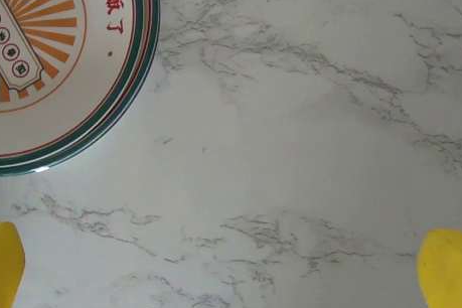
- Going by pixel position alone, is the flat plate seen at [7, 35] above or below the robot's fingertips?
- above
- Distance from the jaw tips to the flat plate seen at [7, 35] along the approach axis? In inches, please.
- 7.1 in
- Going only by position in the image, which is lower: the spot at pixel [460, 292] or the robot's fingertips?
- the spot at pixel [460, 292]
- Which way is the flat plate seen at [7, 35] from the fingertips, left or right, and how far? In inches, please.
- left by 5.6 in
